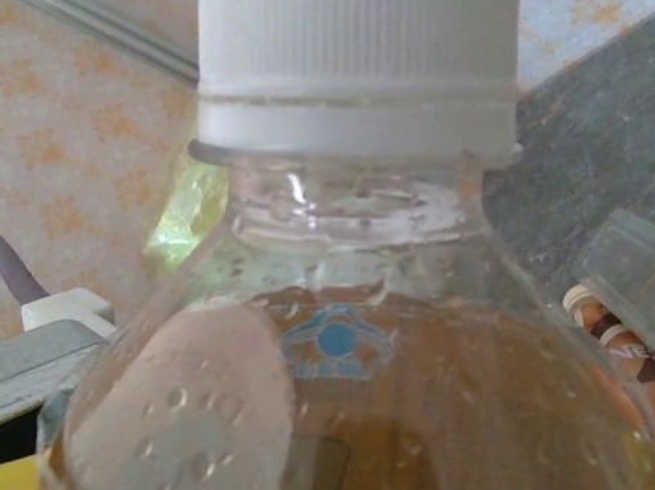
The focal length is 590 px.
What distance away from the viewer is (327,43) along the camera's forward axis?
66 millimetres

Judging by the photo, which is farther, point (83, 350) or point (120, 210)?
point (120, 210)

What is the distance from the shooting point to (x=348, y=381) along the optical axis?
0.06m

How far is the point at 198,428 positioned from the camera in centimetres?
6.2

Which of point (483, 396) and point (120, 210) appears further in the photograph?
point (120, 210)

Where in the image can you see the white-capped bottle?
(347, 449)

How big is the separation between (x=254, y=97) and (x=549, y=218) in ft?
1.64

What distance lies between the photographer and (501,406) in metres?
0.06

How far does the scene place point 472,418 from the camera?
0.06 metres

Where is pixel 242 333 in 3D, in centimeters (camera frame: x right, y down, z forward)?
(-1.0, 1.0, 6.8)

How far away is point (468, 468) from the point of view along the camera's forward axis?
0.06 m

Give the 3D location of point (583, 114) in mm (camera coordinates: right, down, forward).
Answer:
(240, -123, 540)

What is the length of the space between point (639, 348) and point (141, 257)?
0.60 meters

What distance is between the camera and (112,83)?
0.79 m

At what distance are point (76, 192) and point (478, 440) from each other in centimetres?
76.4

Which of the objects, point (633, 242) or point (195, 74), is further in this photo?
point (195, 74)

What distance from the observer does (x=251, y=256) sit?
76 millimetres

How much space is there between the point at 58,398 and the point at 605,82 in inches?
21.83
